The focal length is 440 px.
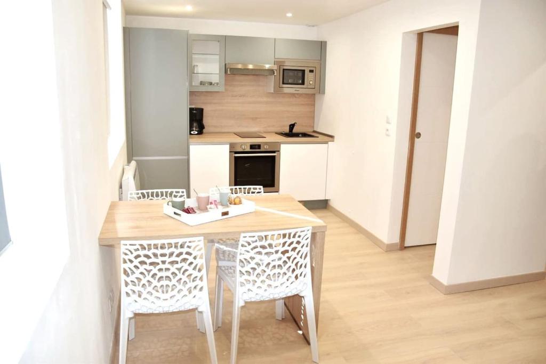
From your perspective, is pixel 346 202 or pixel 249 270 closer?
pixel 249 270

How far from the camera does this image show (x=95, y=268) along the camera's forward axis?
7.13 feet

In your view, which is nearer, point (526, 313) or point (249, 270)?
point (249, 270)

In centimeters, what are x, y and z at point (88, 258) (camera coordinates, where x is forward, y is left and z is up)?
(199, 84, -35)

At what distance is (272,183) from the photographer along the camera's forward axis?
546 cm

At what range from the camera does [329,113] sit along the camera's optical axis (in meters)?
5.68

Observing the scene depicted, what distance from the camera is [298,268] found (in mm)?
2520

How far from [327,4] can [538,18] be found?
185cm

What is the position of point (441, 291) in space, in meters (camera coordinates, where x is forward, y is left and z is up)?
(3.58, -1.37, -0.89)

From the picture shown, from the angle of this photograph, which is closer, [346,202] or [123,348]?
[123,348]

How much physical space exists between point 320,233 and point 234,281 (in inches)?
23.4

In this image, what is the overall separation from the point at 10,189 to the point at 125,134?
3520 mm

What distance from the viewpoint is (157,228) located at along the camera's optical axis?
8.11 ft

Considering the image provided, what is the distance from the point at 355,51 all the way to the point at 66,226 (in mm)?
4019

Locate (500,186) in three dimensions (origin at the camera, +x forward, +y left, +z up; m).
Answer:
(3.48, -1.80, -0.04)

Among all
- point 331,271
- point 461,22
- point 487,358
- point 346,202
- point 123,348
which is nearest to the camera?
point 123,348

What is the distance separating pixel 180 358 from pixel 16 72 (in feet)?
6.30

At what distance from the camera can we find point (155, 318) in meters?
3.06

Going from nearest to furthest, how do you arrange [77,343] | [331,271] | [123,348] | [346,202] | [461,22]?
1. [77,343]
2. [123,348]
3. [461,22]
4. [331,271]
5. [346,202]

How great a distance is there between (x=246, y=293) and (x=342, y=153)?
3211 millimetres

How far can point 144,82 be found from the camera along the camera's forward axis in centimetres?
475

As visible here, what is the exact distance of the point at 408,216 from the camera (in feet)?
14.6

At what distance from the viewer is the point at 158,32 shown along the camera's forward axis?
15.5ft
